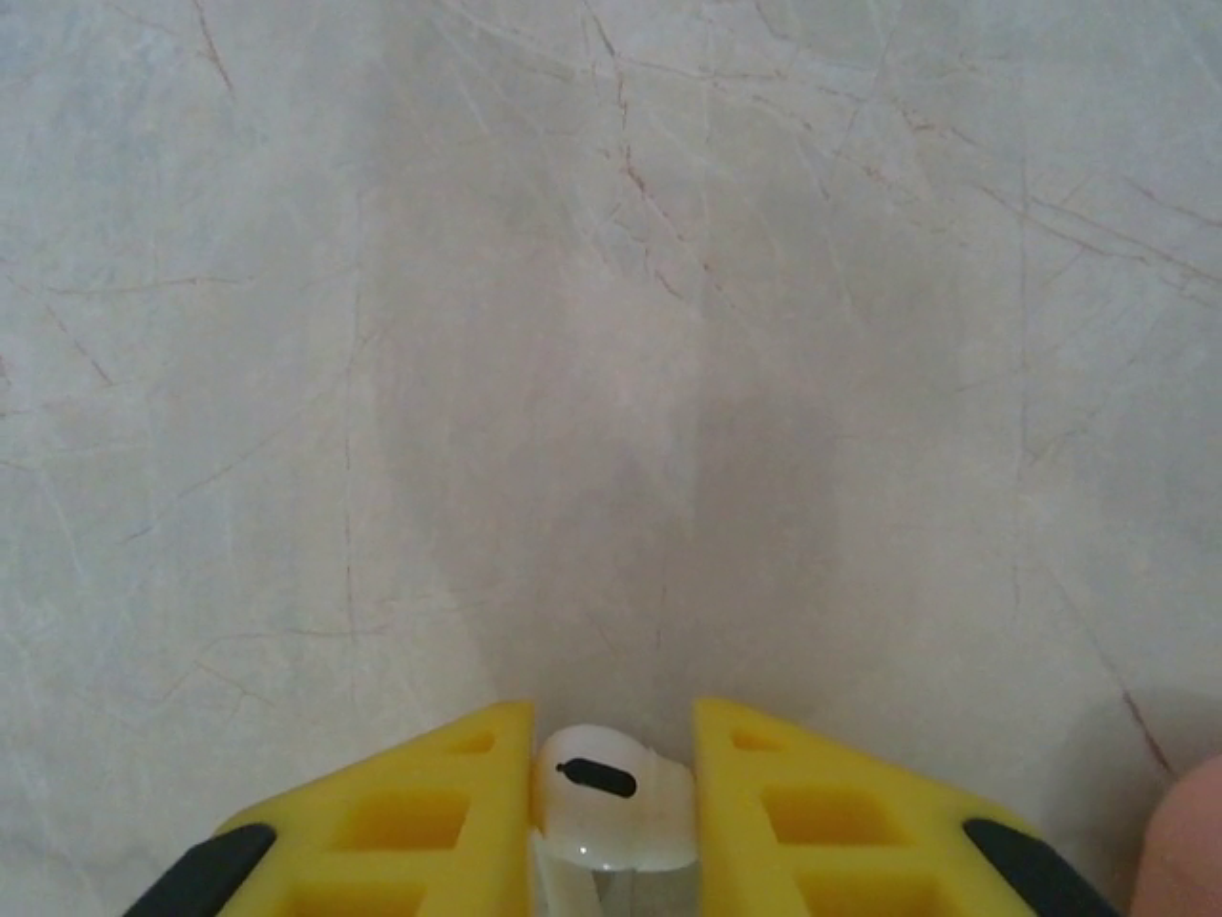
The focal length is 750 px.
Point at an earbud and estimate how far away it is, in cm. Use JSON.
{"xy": [613, 803], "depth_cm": 8.7}
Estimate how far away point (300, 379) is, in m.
0.103
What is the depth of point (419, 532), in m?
0.100
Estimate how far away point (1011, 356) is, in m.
0.090
